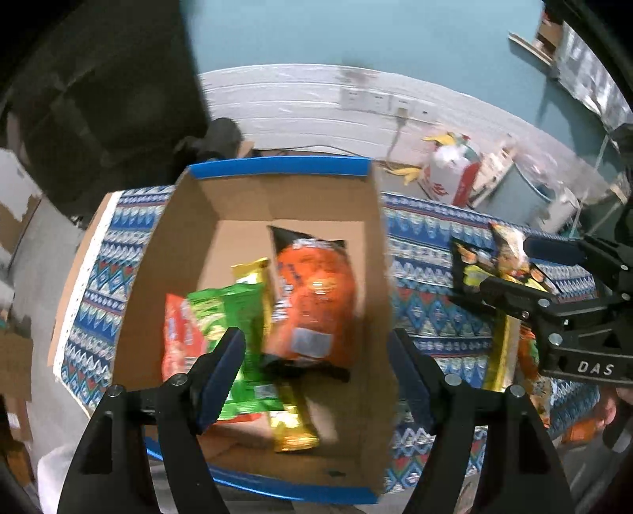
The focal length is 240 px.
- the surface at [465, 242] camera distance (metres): 0.301
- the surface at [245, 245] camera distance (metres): 0.328
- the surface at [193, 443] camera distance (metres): 0.046
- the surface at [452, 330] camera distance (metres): 0.275
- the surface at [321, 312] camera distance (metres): 0.210
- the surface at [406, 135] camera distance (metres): 0.766
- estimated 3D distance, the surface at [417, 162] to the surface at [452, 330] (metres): 0.819
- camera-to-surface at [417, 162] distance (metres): 0.867
